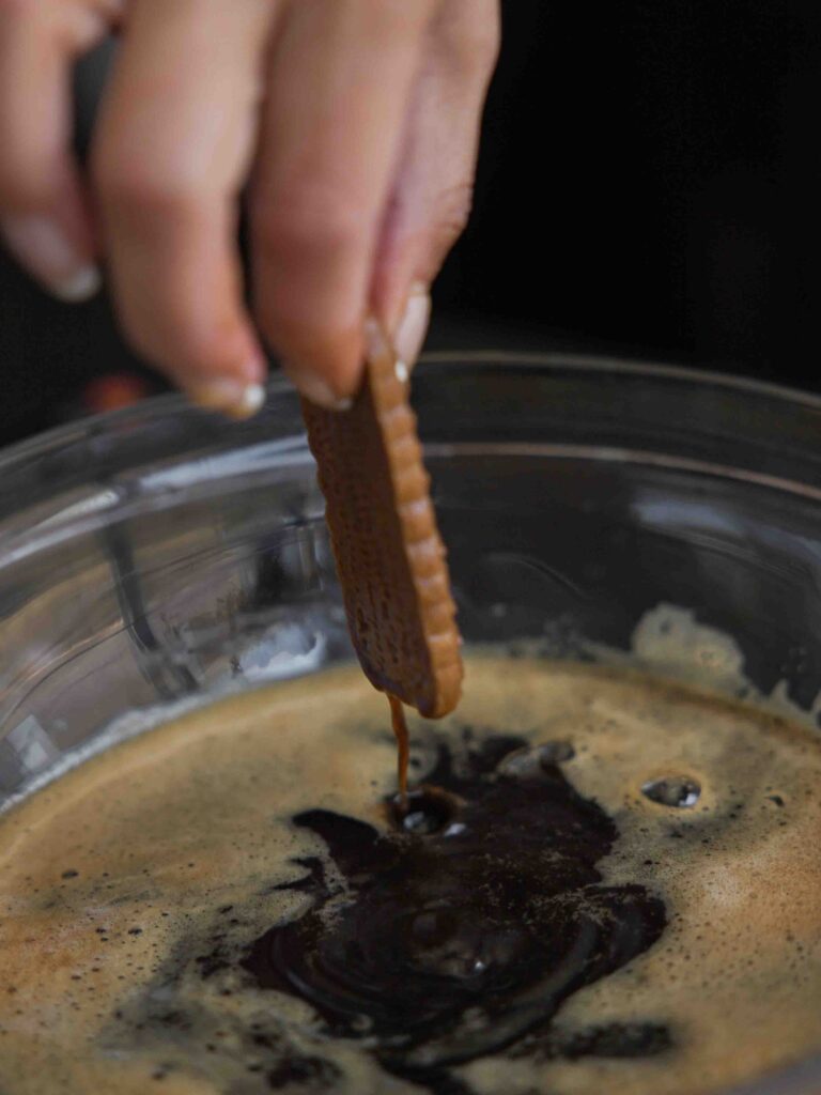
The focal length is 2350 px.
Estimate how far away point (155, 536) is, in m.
0.43
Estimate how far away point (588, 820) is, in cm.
37.4
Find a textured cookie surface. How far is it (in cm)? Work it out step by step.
Position in the image: (388, 541)
Edge pixels: (371, 327), (427, 715)
Span in the image = √((427 - 371)² + (715 - 327)²) = 392 px
True span ≈ 5.6 cm
Distance = focal length · true span / span in the image = 2350 · 5.6 / 392 = 33.6 cm
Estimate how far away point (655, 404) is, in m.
0.44
